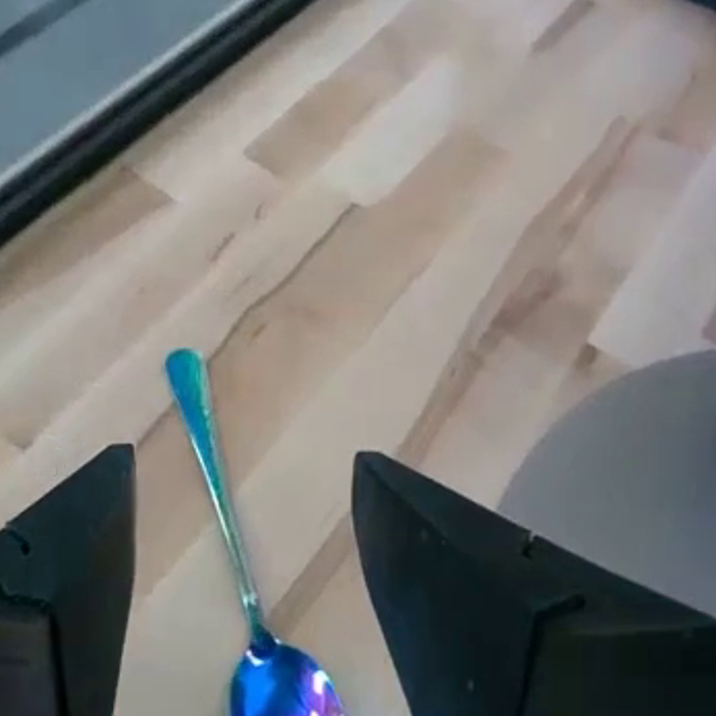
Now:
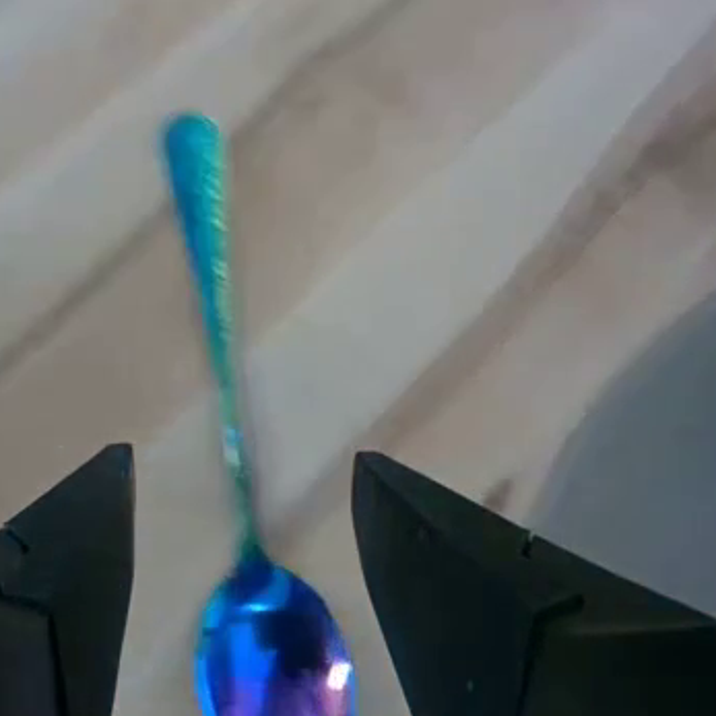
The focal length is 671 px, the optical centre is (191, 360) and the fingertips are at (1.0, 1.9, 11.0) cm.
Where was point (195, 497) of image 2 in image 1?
[210, 600]
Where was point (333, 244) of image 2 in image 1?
[285, 415]
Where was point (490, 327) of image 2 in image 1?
[409, 452]
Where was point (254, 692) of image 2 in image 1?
out of view
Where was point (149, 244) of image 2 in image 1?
[161, 432]
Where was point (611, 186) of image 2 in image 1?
[475, 347]
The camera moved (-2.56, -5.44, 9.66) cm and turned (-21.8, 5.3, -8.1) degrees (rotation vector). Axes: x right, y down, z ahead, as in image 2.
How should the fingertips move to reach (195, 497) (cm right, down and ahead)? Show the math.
Match in image 1: (210, 600)
Lens distortion: small
Without the rotation = (210, 600) rotated by (21.8, -5.3, 8.1) degrees = (133, 332)
Disparity in y = 332 - 497 = -165 px
Pixels from centre = 332 - 360 = -28 px
Depth = (focal length * move down - pixels from centre * move ahead) / disparity = (671 * (-5.44) - (-28) * 9.66) / (-165) = (-3650.24 - (-270.48)) / (-165) = -3379.76 / (-165) = 20.5 cm
Right of the camera = (x - centre x) * depth / focal length = (195 - 191) * 20.5 / 671 = 0.1 cm
Down from the camera = (y - centre y) * depth / focal length = (497 - 360) * 20.5 / 671 = 4.2 cm
Offset = (right, down, depth) - fingertips = (0.1, 4.2, 20.5) - (1.0, 1.9, 11.0) = (-0.9, 2.3, 9.5) cm
Is that point where the fingertips would close? no
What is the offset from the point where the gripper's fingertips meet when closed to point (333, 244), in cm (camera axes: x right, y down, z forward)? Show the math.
Match in image 1: (285, 415)
Lens distortion: small
Without the rotation = (285, 415) rotated by (21.8, -5.3, 8.1) degrees = (234, 164)
Disparity in x = 234 - 333 = -99 px
Pixels from centre = 234 - 191 = 43 px
Depth = (focal length * move right - pixels from centre * move ahead) / disparity = (671 * (-2.56) - 43 * 9.66) / (-99) = (-1717.76 - 415.38) / (-99) = -2133.14 / (-99) = 21.5 cm
Right of the camera = (x - centre x) * depth / focal length = (333 - 191) * 21.5 / 671 = 4.5 cm
Down from the camera = (y - centre y) * depth / focal length = (244 - 360) * 21.5 / 671 = -3.7 cm
Offset = (right, down, depth) - fingertips = (4.5, -3.7, 21.5) - (1.0, 1.9, 11.0) = (3.5, -5.6, 10.5) cm
Is that point where the fingertips would close? no
